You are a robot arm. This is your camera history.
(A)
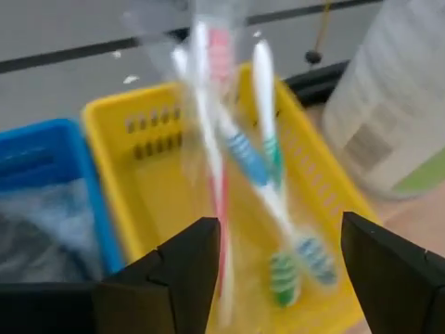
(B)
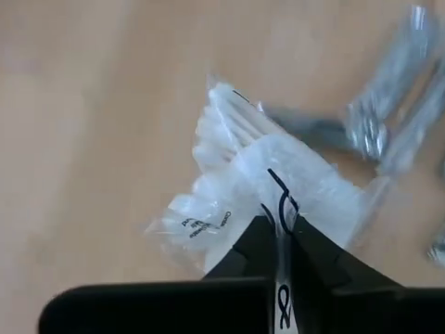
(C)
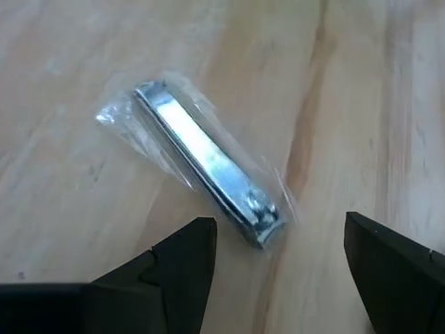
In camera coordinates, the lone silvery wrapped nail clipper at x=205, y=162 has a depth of 11.9 cm.
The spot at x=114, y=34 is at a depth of 13.8 cm.
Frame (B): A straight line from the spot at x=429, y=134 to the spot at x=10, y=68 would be 29.7 cm long.
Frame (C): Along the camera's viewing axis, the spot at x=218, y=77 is 14.5 cm out.
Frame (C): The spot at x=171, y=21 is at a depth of 15.0 cm.
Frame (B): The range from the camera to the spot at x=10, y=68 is 24.3 cm.
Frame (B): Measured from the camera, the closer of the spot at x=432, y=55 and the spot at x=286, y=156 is the spot at x=286, y=156.
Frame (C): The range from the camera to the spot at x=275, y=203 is 12.9 cm.
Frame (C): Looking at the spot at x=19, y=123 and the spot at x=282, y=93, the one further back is the spot at x=282, y=93.
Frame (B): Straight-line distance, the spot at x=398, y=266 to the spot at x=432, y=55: 12.7 cm.
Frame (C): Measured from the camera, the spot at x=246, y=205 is 11.5 cm away.
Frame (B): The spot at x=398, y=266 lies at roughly 15.4 cm from the camera.
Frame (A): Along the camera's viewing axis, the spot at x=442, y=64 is 13.0 cm out.
